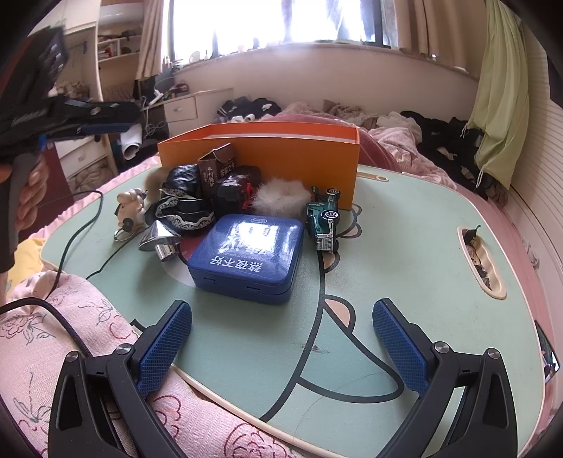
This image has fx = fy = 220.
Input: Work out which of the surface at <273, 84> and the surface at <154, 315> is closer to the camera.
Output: the surface at <154, 315>
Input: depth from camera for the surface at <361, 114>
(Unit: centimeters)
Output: 105.0cm
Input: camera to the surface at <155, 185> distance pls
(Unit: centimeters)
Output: 21.6cm
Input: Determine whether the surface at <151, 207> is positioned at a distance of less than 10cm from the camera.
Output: no
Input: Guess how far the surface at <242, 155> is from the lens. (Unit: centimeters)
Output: 20.2cm
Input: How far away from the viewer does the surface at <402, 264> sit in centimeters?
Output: 14.5cm
